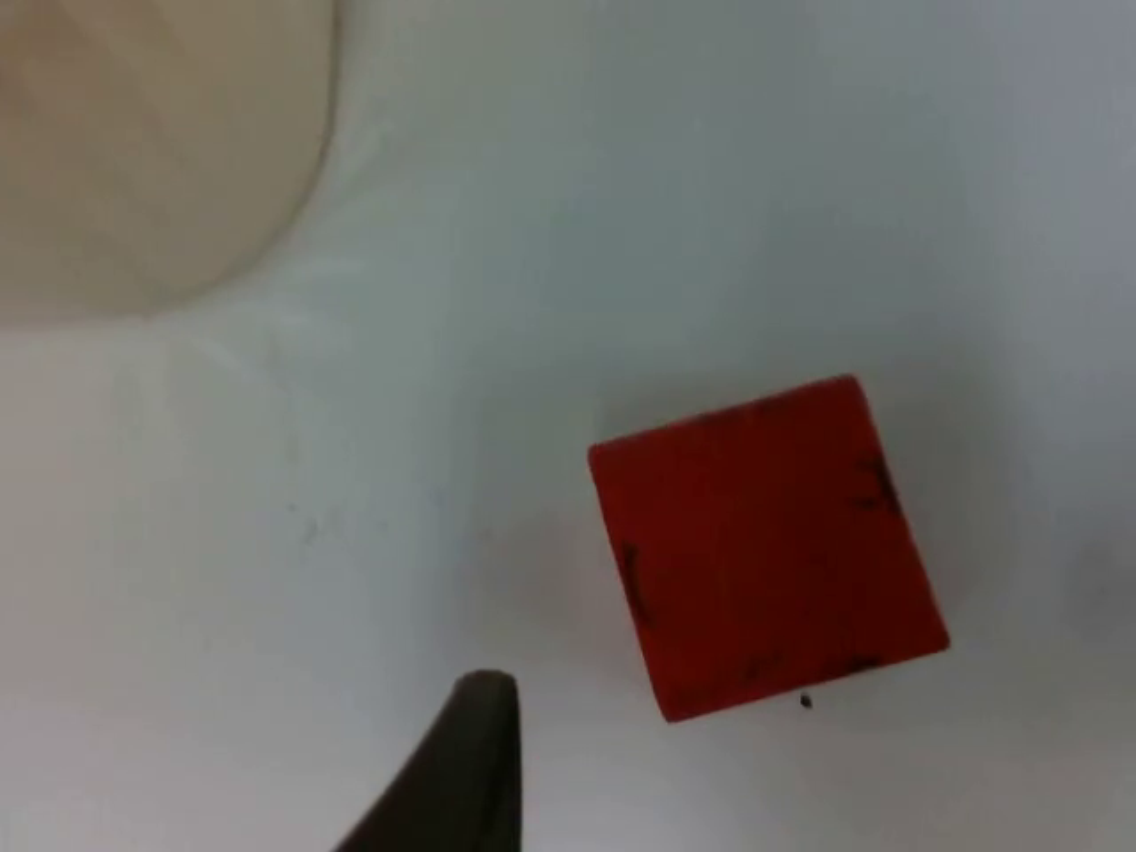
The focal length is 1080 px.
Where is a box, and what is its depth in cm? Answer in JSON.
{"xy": [149, 149], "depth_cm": 19.2}
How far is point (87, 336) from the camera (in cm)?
26.0
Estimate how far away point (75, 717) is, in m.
0.242
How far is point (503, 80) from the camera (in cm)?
26.2
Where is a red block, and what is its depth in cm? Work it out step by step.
Pixel: (764, 542)
Edges: (624, 589), (903, 509)
Size in pixels = sqrt((903 - 624)^2 + (589 - 509)^2) = 290 px
Physical size: about 4.9 cm
Depth = focal length * physical size / size in pixels = 1080 * 4.9 / 290 = 18.2 cm
